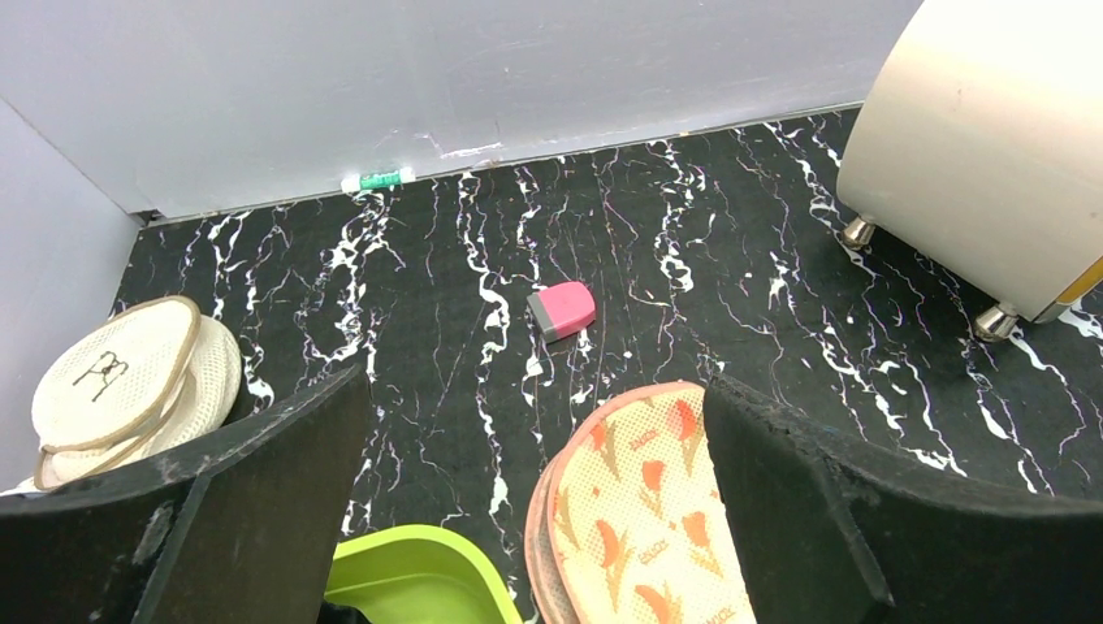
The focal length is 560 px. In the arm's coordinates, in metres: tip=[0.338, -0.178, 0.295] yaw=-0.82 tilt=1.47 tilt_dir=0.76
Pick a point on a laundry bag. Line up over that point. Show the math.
Laundry bag: at (135, 393)
Going straight down, the gripper lands at: (578, 565)
Gap right in the picture ~ -0.354 m
Gap up in the picture ~ 0.129 m
Picture right, in the arm's axes = (cos(yaw), sin(yaw)) = (cos(-0.82), sin(-0.82)) = (0.682, -0.731)
Picture up, in the arm's axes = (-sin(yaw), cos(yaw)) = (0.731, 0.682)
Move = gap right * picture right + gap up * picture up = -0.354 * (0.682, -0.731) + 0.129 * (0.731, 0.682) = (-0.147, 0.347) m
New position = tip + move = (0.338, -0.178) + (-0.147, 0.347) = (0.191, 0.169) m
Distance to move = sqrt((-0.147)**2 + 0.347**2) = 0.377 m
Lined up before moving (within 0.02 m)? 0.377 >= 0.02, so no
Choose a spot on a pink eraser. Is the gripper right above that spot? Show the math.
Pink eraser: at (561, 306)
Going straight down, the gripper lands at: (578, 565)
Gap right in the picture ~ -0.009 m
Gap up in the picture ~ 0.210 m
Picture right, in the arm's axes = (cos(yaw), sin(yaw)) = (cos(-0.82), sin(-0.82)) = (0.682, -0.731)
Picture up, in the arm's axes = (-sin(yaw), cos(yaw)) = (0.731, 0.682)
Move = gap right * picture right + gap up * picture up = -0.009 * (0.682, -0.731) + 0.210 * (0.731, 0.682) = (0.147, 0.150) m
New position = tip + move = (0.338, -0.178) + (0.147, 0.150) = (0.485, -0.028) m
Distance to move = sqrt(0.147**2 + 0.150**2) = 0.210 m
Lined up (within 0.02 m)? 0.210 >= 0.02, so no
